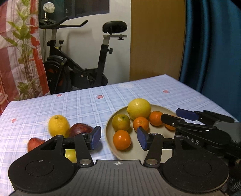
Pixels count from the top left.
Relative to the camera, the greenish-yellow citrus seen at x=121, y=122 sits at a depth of 22 centimeters.
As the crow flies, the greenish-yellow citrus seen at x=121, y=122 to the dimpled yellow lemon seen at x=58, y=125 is 13 centimeters.
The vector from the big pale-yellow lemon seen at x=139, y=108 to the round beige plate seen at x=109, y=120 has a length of 7 centimeters.
